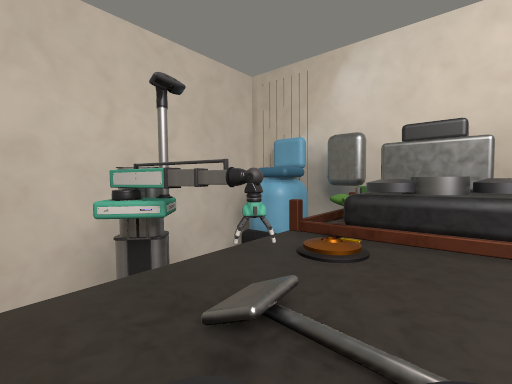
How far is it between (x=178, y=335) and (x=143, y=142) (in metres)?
2.507

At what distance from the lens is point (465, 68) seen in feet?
7.805

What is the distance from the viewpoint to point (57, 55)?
83.45 inches

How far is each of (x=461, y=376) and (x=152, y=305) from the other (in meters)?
0.611

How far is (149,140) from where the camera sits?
2.733 meters

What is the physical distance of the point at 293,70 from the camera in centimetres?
349.6

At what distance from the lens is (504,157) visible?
88.27 inches

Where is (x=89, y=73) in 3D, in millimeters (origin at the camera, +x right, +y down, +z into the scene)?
(-1443, -1027, 2297)

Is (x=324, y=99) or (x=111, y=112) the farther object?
(x=324, y=99)

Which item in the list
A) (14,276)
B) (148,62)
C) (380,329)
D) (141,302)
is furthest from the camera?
(148,62)

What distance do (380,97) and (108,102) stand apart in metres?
2.718

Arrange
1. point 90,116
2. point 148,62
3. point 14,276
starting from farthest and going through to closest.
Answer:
1. point 148,62
2. point 90,116
3. point 14,276

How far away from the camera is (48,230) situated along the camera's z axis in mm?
2101

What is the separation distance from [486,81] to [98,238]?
144.75 inches

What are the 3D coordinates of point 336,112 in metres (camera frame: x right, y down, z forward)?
(0.957, -0.945, 3.151)

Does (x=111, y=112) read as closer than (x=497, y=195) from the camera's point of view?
No

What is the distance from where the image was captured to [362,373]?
0.411 meters

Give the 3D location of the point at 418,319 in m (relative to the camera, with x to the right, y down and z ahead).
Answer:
(0.347, 0.272, 0.566)

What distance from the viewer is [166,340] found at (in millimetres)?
501

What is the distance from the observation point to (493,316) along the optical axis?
575 mm

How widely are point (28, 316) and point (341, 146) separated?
264.9 centimetres

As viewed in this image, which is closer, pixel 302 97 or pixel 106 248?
pixel 106 248

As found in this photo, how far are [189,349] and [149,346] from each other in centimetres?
7.6
